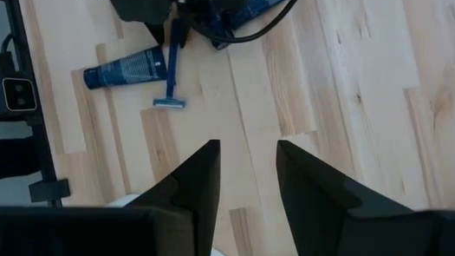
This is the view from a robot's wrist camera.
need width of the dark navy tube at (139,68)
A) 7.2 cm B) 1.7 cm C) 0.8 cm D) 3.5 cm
D
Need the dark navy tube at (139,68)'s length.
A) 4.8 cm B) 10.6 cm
B
